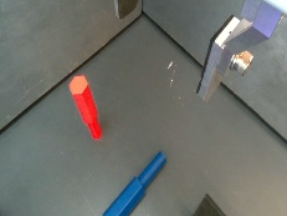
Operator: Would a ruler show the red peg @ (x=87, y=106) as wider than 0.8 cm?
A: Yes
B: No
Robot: A
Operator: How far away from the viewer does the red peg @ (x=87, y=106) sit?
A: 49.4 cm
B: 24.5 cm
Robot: B
